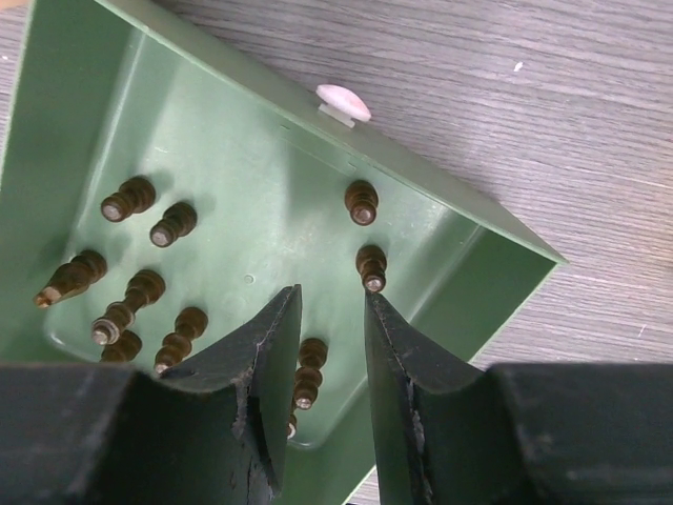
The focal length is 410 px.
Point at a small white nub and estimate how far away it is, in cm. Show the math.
Pixel: (342, 104)
Endpoints: (317, 90), (368, 119)
Size in the image = √((368 - 317)² + (119 - 90)²) = 59 px
True size ≈ 2.0 cm
Distance from the camera = focal length · true size / size in the image = 410 · 2.0 / 59 = 13.9 cm
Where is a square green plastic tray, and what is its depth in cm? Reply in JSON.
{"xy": [127, 92], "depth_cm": 17.9}
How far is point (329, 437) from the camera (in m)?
0.253
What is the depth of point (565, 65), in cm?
17.2
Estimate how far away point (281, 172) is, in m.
0.192
